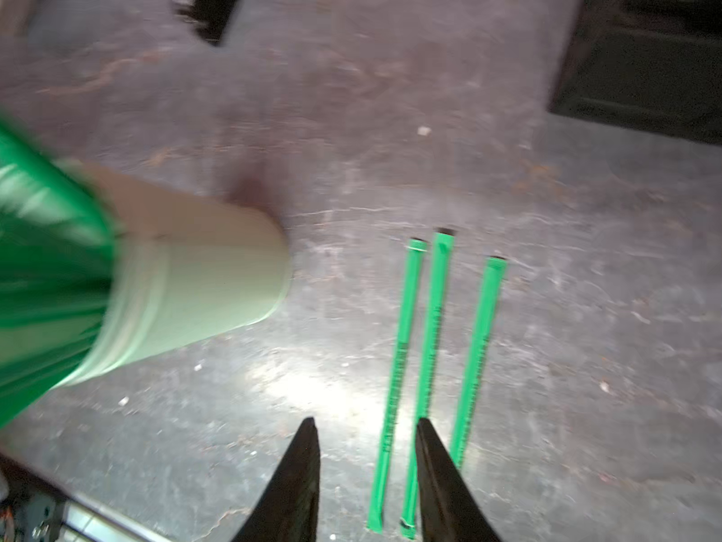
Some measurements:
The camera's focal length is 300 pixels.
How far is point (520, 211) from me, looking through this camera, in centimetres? 23.7
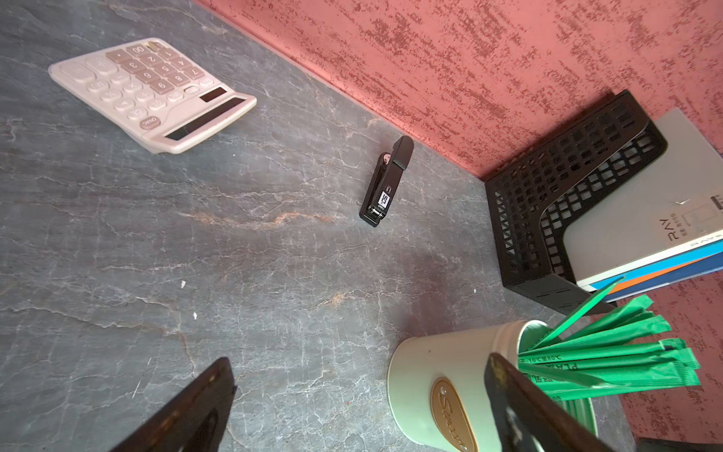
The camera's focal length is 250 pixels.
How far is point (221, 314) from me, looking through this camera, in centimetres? 23.7
